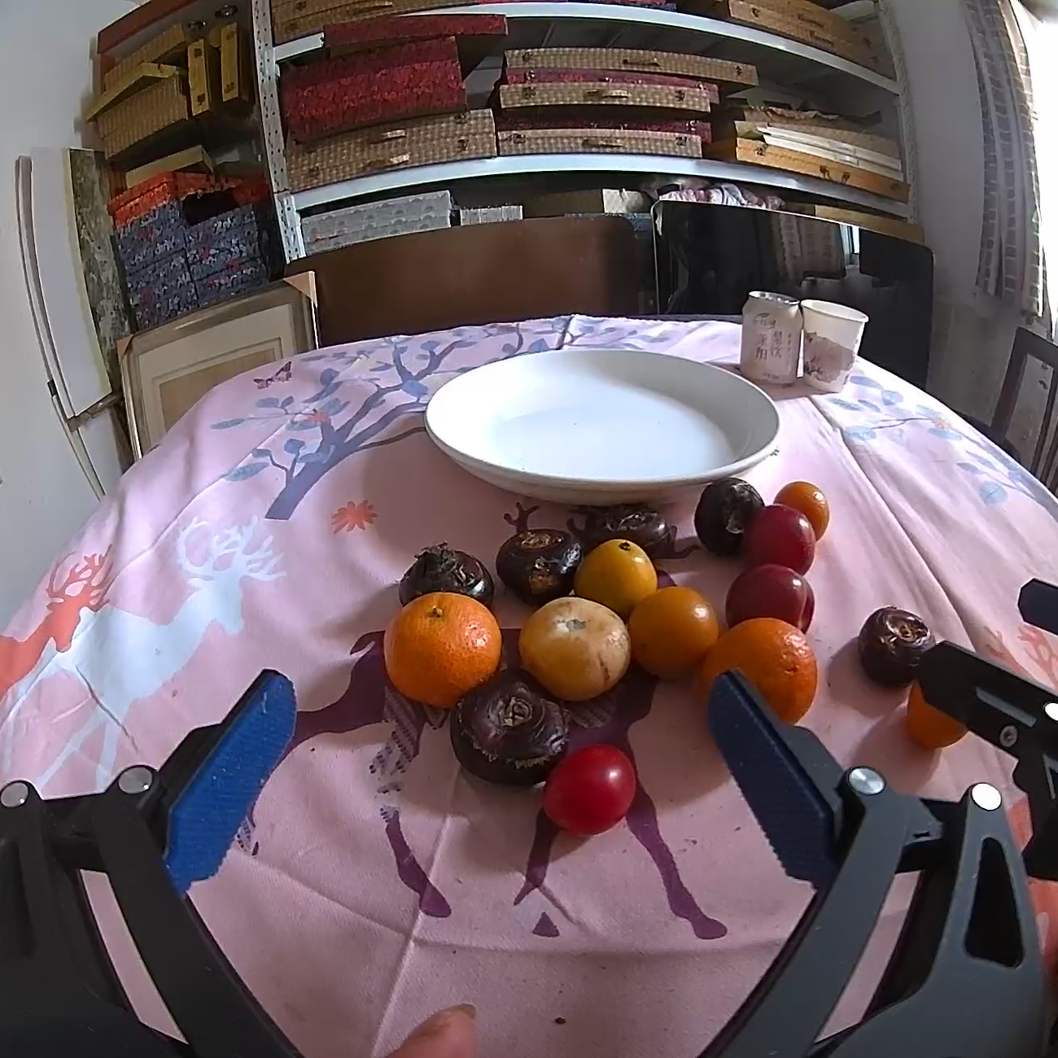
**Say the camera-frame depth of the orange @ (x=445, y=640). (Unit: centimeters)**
It's about 17.8cm away.

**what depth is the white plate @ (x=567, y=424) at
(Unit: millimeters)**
Somewhere near 377mm.

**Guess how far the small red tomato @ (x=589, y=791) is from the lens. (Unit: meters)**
Looks like 0.136m.

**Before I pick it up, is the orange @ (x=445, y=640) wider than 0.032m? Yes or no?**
Yes.

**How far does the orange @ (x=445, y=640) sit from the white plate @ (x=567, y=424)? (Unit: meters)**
Just about 0.245m.

